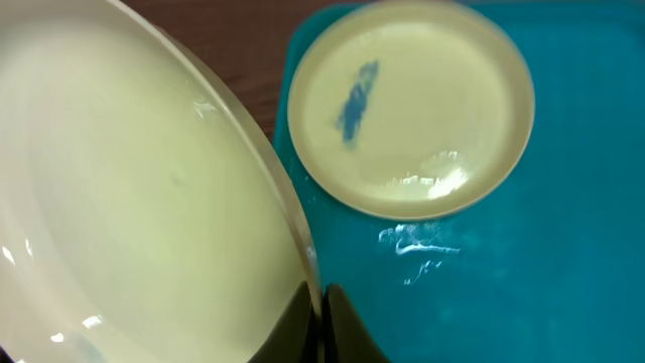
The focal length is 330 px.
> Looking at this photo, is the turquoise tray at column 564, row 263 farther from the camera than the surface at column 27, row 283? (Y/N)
Y
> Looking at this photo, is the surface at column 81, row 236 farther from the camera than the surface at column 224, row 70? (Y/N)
N
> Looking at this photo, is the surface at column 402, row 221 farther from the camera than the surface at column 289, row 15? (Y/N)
N
